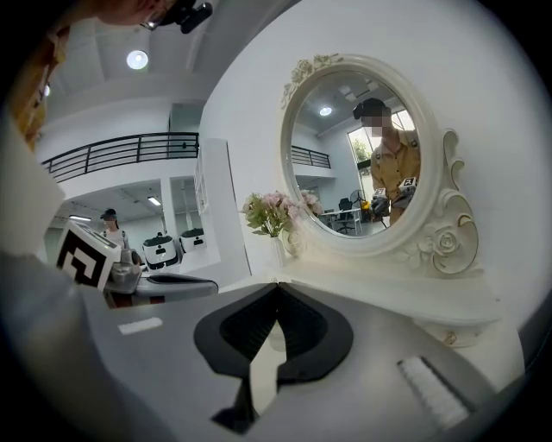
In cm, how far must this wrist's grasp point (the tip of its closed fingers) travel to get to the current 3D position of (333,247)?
34.8

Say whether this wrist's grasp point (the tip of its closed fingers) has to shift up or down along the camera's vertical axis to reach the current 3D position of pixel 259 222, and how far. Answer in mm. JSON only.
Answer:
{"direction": "up", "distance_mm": 39}

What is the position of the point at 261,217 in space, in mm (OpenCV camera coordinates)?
(-63, -3, 507)

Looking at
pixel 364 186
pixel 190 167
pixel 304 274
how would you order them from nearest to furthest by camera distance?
1. pixel 364 186
2. pixel 304 274
3. pixel 190 167

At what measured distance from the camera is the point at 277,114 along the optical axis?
463mm

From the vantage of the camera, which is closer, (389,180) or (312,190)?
(389,180)

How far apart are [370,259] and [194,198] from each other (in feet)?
14.109

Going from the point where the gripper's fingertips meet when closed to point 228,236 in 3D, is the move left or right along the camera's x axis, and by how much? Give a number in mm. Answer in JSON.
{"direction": "left", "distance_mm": 427}

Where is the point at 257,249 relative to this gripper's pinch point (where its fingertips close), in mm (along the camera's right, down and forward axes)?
(-146, 175, 854)

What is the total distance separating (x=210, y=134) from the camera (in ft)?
5.437

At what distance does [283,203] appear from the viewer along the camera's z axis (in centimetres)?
45.9

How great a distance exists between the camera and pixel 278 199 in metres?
0.471

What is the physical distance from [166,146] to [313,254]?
13.155 ft

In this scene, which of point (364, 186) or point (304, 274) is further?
point (304, 274)

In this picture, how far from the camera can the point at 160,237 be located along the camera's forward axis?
69.25 inches

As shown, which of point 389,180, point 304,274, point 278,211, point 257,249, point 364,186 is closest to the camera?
point 389,180

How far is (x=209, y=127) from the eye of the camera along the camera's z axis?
1696mm

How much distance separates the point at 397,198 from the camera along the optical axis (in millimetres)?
256

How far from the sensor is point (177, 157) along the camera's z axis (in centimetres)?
258.9

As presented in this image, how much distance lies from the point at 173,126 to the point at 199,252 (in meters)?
4.029

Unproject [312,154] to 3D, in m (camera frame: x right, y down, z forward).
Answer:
(0.130, -0.238, 0.448)

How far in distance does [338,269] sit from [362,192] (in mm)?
252

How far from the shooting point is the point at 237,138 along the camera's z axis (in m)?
0.919

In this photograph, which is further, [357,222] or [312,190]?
[312,190]

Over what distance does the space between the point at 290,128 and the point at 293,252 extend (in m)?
0.534

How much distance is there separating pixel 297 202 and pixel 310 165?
153mm

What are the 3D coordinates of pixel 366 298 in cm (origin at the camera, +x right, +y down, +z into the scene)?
(19.5, 17.4, 22.6)
